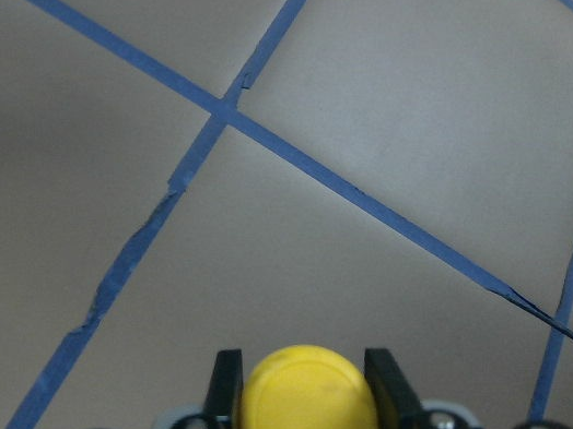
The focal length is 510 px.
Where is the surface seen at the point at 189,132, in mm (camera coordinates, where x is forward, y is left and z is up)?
(268, 52, 44)

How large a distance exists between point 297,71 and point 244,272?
124 millimetres

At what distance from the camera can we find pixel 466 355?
0.293 metres

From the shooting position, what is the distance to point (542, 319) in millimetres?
319

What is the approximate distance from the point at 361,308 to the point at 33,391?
164mm

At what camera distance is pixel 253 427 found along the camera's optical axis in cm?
13.3

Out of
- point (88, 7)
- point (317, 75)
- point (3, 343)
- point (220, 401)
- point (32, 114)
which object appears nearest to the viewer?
point (220, 401)

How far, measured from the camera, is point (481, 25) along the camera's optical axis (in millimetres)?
359

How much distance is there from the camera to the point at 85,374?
0.741 ft

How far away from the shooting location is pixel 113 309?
236mm

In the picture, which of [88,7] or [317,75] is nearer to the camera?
[88,7]

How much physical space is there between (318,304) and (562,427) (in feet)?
0.546

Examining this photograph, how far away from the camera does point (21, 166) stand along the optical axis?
9.27 inches

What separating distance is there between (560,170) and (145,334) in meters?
0.289

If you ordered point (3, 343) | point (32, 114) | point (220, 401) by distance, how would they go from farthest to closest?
point (32, 114), point (3, 343), point (220, 401)

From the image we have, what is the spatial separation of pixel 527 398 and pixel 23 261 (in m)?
0.281

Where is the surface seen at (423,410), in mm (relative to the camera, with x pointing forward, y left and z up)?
(121, -32, -46)

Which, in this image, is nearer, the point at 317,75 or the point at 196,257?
the point at 196,257

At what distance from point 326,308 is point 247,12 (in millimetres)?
177

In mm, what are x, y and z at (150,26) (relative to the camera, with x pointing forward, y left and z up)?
(274, 75, 104)

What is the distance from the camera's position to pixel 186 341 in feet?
0.800

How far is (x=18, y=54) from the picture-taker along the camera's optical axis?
0.246m
